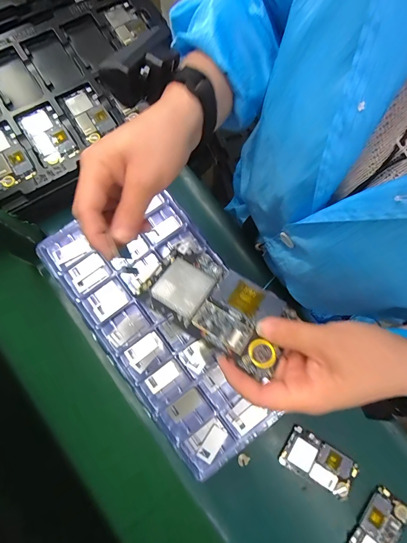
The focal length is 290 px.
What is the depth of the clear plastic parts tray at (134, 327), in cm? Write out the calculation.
Opposite edges: (74, 221), (239, 452)
True size ≈ 39.9 cm
Apparent size = √((239 - 74)² + (452 - 221)²) = 284 px
Depth = focal length · true size / apparent size = 290 · 39.9 / 284 = 40.7 cm
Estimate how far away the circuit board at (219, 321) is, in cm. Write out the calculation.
Opposite edges: (156, 268), (280, 354)
True size ≈ 12.6 cm
Apparent size = √((280 - 156)² + (354 - 268)²) = 151 px
Depth = focal length · true size / apparent size = 290 · 12.6 / 151 = 24.2 cm
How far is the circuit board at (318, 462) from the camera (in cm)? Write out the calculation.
Opposite edges: (286, 442), (353, 482)
True size ≈ 13.2 cm
Apparent size = √((353 - 286)² + (482 - 442)²) = 78 px
Depth = focal length · true size / apparent size = 290 · 13.2 / 78 = 49.1 cm
